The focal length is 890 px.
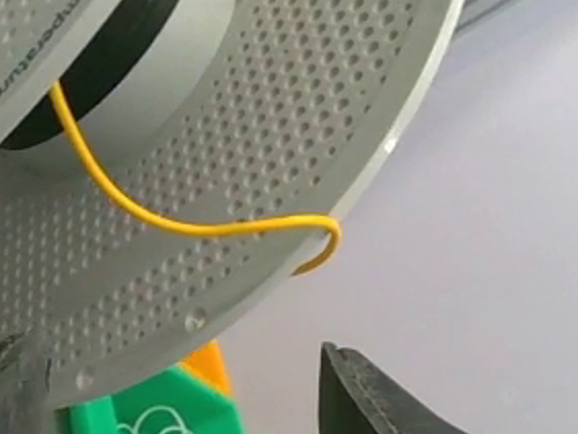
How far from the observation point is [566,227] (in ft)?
2.943

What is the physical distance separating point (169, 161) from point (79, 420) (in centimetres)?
50.9

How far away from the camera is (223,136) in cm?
19.0

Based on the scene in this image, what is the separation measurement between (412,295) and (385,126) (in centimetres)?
77.6

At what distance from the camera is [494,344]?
34.24 inches

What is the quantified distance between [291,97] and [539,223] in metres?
0.766

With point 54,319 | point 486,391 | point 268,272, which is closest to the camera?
point 268,272

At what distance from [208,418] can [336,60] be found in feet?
2.142

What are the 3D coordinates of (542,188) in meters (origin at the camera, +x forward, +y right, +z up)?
(0.928, 0.251, 0.028)

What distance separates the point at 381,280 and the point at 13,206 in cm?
76.0

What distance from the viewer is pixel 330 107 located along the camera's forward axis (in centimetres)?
17.6

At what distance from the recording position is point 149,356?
17.4 cm

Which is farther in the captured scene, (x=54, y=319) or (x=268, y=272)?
(x=54, y=319)

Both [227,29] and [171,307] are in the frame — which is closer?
[171,307]

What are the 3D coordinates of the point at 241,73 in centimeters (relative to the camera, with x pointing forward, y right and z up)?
(19.6, -1.1, 3.1)

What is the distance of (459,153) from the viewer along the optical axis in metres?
0.988

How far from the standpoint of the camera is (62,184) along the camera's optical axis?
0.208m

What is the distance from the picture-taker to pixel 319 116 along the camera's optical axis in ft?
0.583

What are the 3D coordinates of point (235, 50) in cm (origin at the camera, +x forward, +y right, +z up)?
(20.1, -1.3, 3.7)

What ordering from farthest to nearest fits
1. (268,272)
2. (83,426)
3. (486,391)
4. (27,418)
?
1. (486,391)
2. (83,426)
3. (268,272)
4. (27,418)

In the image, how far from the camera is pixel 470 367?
86.8 cm
